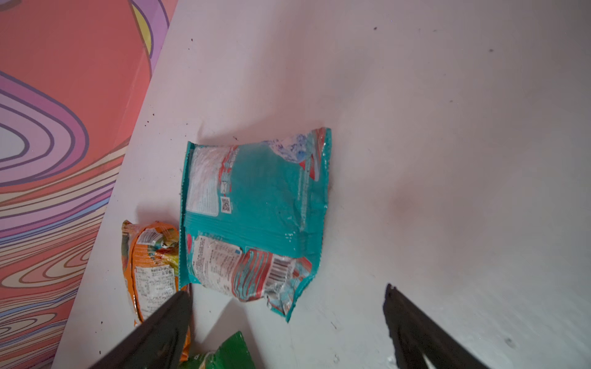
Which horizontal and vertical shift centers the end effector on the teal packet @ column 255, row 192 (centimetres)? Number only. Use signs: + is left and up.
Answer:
+1.8, +1.6
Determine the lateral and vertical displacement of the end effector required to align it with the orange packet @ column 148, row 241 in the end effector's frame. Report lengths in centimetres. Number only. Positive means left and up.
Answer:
+14.1, -6.3
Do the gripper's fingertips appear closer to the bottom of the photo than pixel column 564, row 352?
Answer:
no
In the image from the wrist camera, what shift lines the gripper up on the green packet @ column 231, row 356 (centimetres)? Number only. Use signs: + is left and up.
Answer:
+4.1, -10.5
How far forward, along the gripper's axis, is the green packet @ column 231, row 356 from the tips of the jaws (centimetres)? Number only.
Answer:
3.0
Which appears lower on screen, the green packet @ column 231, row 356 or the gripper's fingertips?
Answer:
the green packet @ column 231, row 356
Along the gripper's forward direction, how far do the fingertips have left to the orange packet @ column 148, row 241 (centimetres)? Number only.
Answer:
11.1
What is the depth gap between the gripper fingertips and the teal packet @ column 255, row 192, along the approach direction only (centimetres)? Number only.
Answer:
6.7
